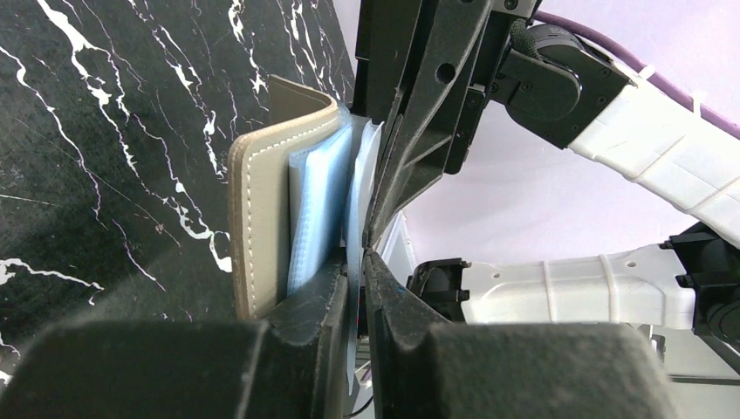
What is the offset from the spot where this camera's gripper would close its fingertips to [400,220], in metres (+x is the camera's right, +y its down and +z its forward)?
(0.073, -0.004, 0.559)

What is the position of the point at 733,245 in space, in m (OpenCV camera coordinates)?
(0.307, 0.027, 0.309)

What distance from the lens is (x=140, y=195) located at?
0.225 m

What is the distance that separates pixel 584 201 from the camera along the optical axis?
0.609m

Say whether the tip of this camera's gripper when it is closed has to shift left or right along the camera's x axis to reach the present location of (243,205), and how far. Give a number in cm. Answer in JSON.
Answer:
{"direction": "left", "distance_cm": 2.2}

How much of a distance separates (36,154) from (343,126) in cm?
15.5

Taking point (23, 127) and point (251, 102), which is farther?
point (251, 102)

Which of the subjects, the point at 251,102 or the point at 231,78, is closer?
the point at 231,78

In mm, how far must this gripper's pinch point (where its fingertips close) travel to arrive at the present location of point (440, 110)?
91

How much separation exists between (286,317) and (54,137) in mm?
181

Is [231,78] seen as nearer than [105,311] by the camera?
No

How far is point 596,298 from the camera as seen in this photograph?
1.133 ft

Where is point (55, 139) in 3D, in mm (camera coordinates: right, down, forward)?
(-152, -36, 184)

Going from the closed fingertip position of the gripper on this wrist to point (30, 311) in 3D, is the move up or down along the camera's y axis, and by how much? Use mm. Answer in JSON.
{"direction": "down", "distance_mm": 27}

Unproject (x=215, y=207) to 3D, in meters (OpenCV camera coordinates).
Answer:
(-0.110, -0.004, 0.281)

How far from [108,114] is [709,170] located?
38.2 cm

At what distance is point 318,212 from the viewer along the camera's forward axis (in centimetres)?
9.7

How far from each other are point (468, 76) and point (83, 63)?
20.2cm

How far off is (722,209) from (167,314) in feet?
1.261

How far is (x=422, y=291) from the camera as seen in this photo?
0.419 metres

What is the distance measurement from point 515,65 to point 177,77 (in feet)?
0.730

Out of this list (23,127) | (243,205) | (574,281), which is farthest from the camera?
(574,281)

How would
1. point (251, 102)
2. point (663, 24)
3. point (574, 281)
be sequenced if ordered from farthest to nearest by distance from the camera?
point (663, 24)
point (574, 281)
point (251, 102)

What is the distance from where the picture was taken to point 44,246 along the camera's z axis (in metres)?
0.176

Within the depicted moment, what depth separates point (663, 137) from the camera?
0.247m

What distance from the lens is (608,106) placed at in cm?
23.7

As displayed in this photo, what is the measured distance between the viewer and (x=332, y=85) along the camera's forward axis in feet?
1.621
